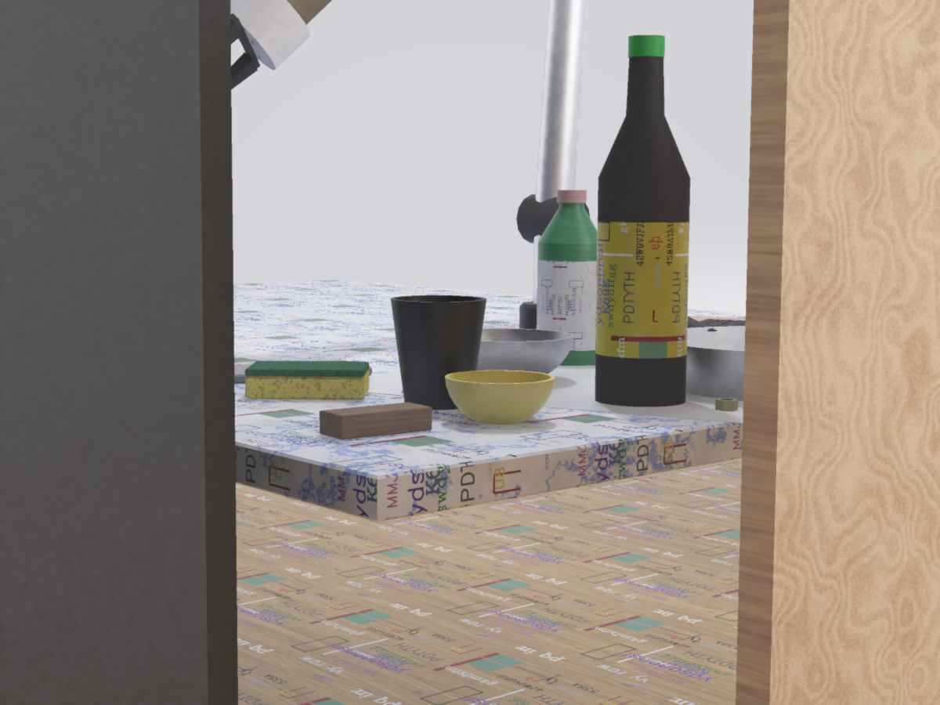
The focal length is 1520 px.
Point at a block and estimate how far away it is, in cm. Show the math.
Position in the image: (375, 421)
Edges: (320, 426), (432, 415)
Size in pixels = sqrt((432 - 320)^2 + (426 - 415)^2) = 113 px
Actual size ≈ 8.4 cm
Distance from the camera = focal length * actual size / size in pixels = 1520 * 8.4 / 113 = 113.0 cm
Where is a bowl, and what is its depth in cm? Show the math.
Position in the image: (500, 395)
Edges: (451, 397), (548, 397)
Size in pixels = 548 - 451 = 97 px
Actual size ≈ 7.3 cm
Distance from the camera = focal length * actual size / size in pixels = 1520 * 7.3 / 97 = 114.4 cm
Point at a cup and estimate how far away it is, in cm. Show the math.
Position in the image: (435, 343)
Edges: (398, 352), (479, 352)
Size in pixels = 479 - 398 = 81 px
Actual size ≈ 6.5 cm
Distance from the camera = focal length * actual size / size in pixels = 1520 * 6.5 / 81 = 122.0 cm
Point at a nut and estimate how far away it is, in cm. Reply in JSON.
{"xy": [726, 404], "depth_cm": 122.2}
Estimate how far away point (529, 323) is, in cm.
186.7
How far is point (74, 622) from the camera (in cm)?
98.6
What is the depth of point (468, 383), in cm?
113.1
